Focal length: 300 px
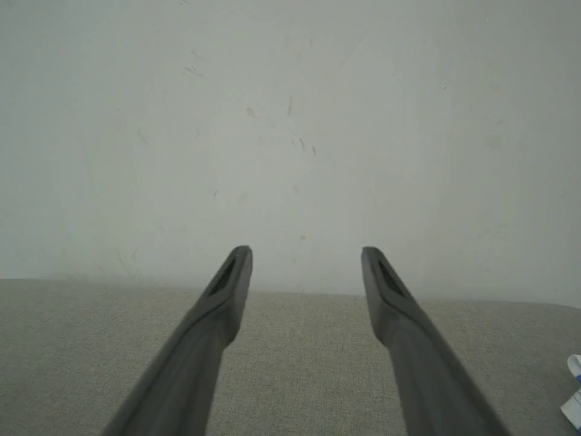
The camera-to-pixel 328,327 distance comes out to 0.338 m.
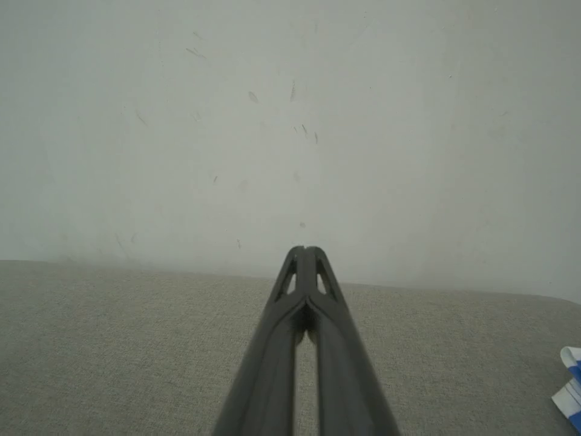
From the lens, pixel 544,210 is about 0.421 m away.
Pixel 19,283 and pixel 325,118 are 0.519 m apart.
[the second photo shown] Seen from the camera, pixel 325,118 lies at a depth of 0.456 m.
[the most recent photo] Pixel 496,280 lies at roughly 0.474 m from the camera.
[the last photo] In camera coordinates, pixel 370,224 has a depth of 0.495 m.
